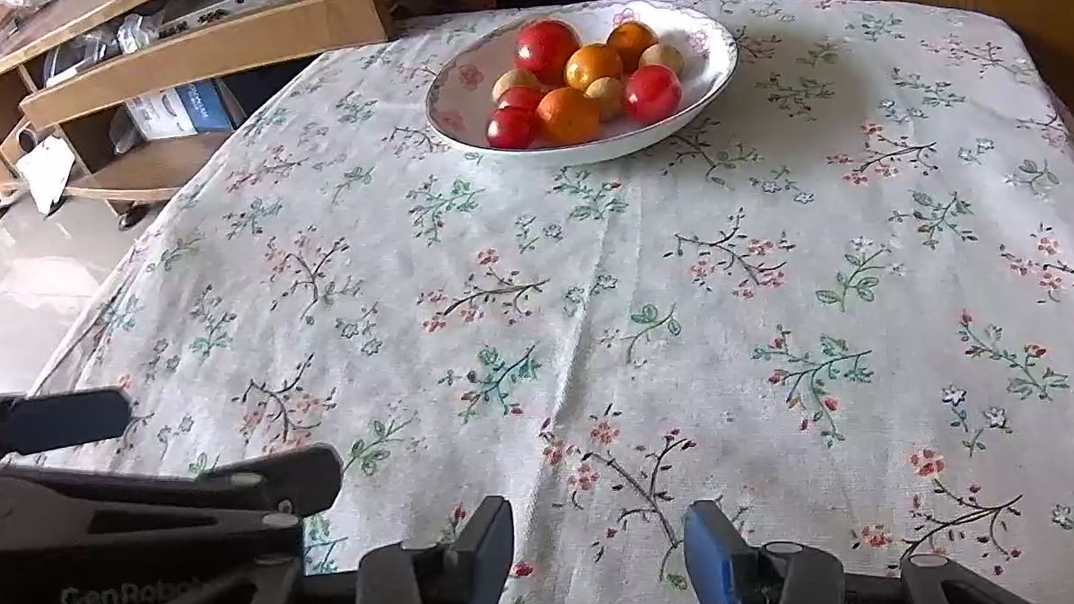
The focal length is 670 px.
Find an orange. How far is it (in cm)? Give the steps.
Pixel: (568, 115)
Endpoints: (542, 123), (597, 108)
Apparent size = √((597 − 542)² + (123 − 108)²) = 57 px
Actual size ≈ 3.0 cm
Depth = focal length × actual size / apparent size = 670 × 3.0 / 57 = 35.3 cm
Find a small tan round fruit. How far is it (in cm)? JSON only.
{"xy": [658, 54], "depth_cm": 36.5}
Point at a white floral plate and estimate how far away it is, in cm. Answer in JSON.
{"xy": [458, 102], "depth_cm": 38.5}
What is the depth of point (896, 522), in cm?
20.6
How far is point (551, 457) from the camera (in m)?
0.249
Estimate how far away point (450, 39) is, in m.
0.500
